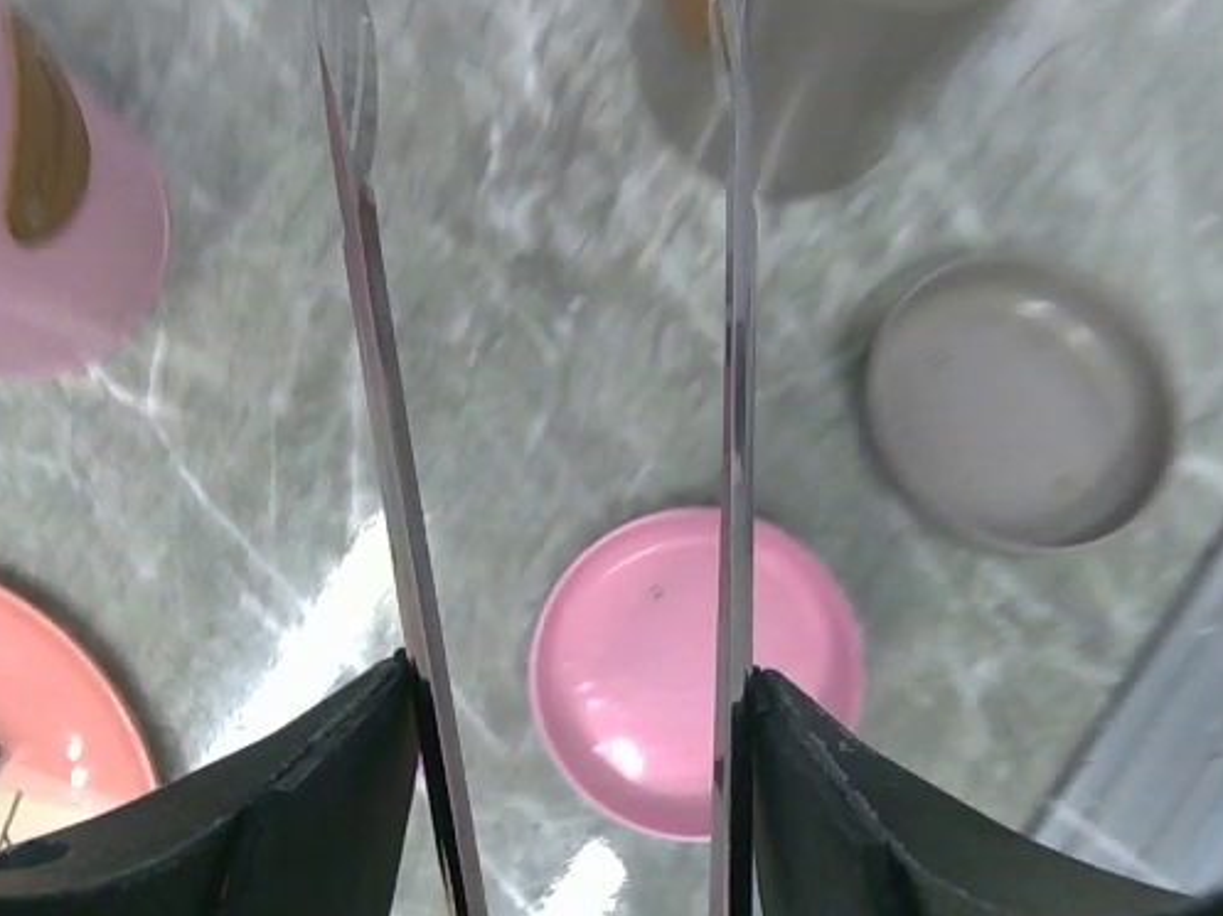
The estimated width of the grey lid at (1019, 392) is 112 mm.
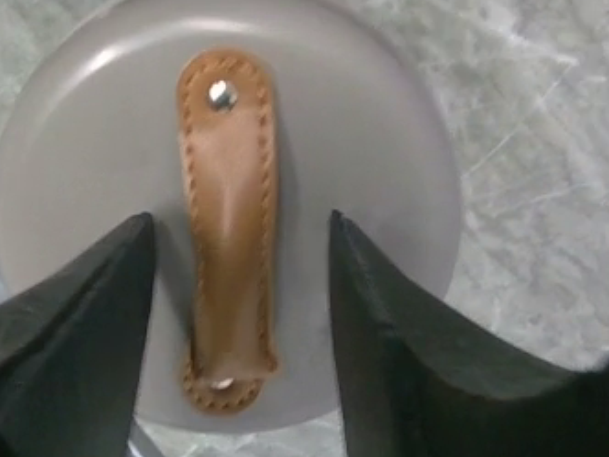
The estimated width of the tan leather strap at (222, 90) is 17 mm.
